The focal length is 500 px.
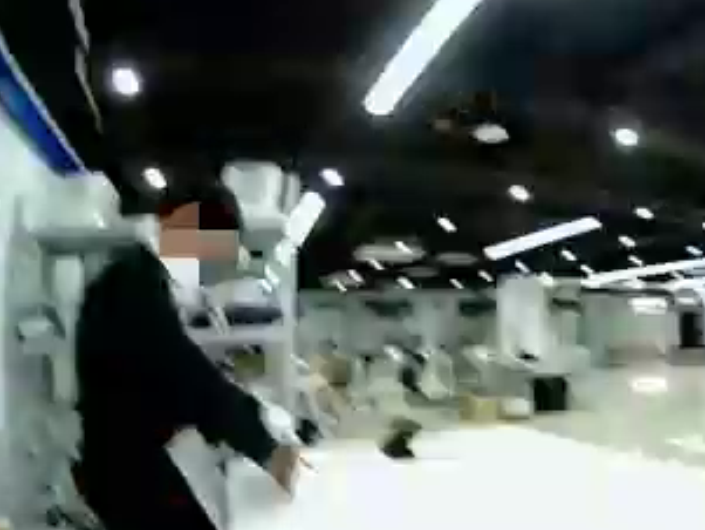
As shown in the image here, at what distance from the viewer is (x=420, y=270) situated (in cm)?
256.7

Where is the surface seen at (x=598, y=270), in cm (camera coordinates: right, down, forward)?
(120.5, -0.2, 224.0)

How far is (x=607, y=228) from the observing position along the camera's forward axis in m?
2.170

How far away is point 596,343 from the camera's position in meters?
2.041

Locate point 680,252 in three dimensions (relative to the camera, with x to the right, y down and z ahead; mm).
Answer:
(1604, -130, 2080)

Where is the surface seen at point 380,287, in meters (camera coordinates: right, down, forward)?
(0.151, 0.120, 2.667)

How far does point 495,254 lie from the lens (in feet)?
7.845

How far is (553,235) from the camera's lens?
2.256 metres

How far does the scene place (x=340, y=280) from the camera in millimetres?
2698

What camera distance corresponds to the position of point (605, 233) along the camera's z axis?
2178 mm

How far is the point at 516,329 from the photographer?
206.1 cm

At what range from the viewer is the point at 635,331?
2.002 metres
